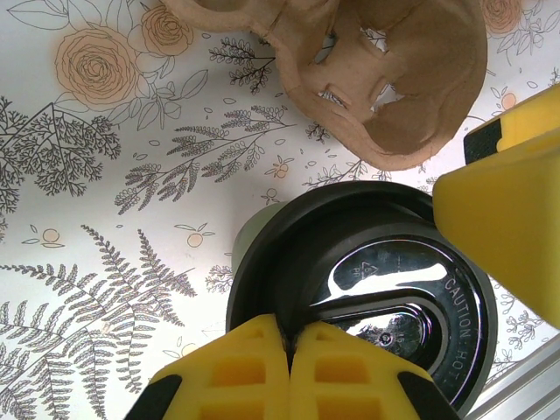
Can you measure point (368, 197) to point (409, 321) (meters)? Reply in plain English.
The distance from point (368, 197) to point (409, 321) is 0.039 m.

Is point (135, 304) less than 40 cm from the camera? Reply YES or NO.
YES

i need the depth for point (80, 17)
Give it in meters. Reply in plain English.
From the lens, point (80, 17) is about 0.172 m away.

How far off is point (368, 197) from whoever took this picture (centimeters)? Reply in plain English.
Point (368, 197) appears at a camera distance of 10.1 cm.

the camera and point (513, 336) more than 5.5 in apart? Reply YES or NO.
YES

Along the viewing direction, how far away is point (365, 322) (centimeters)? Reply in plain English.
Point (365, 322) lies at roughly 9.6 cm from the camera.

